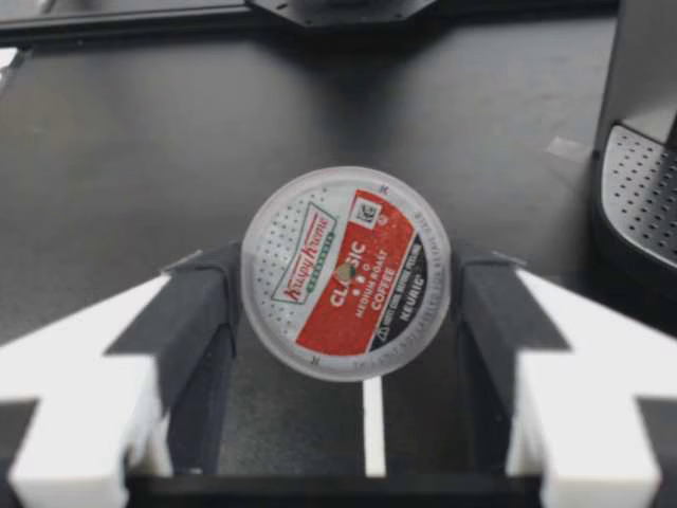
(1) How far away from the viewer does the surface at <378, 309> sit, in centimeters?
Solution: about 12cm
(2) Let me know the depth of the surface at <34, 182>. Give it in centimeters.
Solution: about 49cm
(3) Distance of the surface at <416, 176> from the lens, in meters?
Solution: about 0.47m
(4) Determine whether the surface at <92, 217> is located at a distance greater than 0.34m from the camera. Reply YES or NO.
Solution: YES
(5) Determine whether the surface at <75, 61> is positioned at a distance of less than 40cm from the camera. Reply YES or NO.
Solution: NO
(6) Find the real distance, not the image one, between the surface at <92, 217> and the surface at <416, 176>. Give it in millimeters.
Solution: about 226mm
